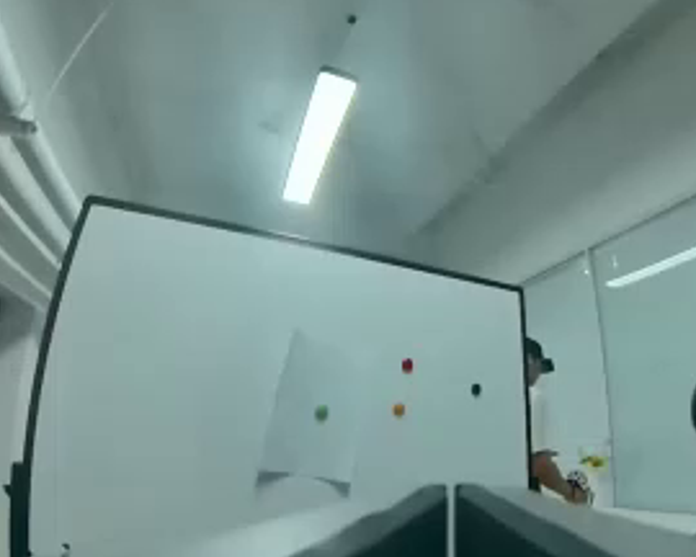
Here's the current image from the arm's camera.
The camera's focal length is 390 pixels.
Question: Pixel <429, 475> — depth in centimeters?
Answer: approx. 84 centimetres

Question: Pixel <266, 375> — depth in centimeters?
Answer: approx. 82 centimetres

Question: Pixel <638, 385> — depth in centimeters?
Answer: approx. 164 centimetres

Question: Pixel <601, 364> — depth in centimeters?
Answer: approx. 188 centimetres

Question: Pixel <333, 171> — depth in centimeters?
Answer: approx. 302 centimetres

